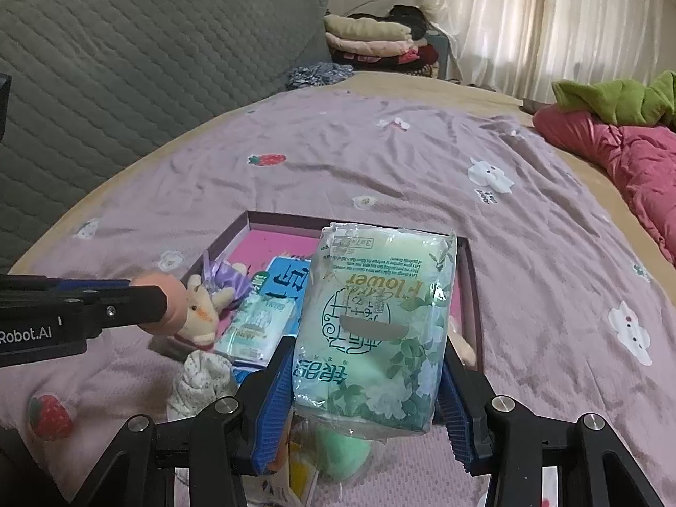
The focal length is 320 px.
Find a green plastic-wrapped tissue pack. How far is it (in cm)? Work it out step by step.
Position in the image: (379, 326)
Edges: (301, 322), (445, 341)
Span in pixels = √((445 − 301)² + (341 − 322)²) = 145 px
Actual span ≈ 5.0 cm
Depth = focal length × actual span / span in pixels = 320 × 5.0 / 145 = 11.0 cm
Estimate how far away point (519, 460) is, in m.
0.05
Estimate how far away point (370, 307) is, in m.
0.11
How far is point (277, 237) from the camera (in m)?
0.41
